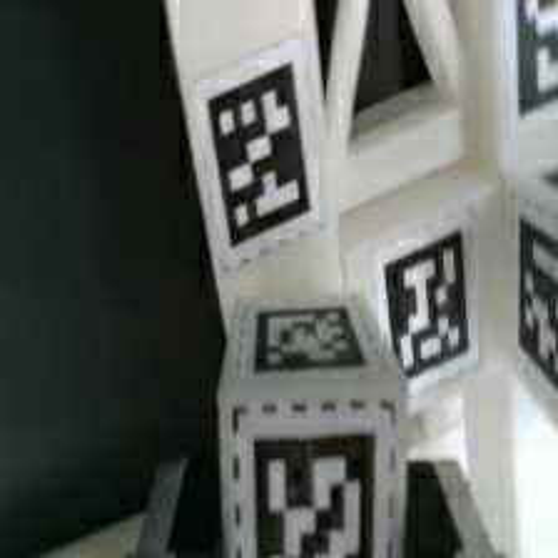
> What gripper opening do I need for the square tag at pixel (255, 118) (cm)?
The estimated width of the square tag at pixel (255, 118) is 2.7 cm.
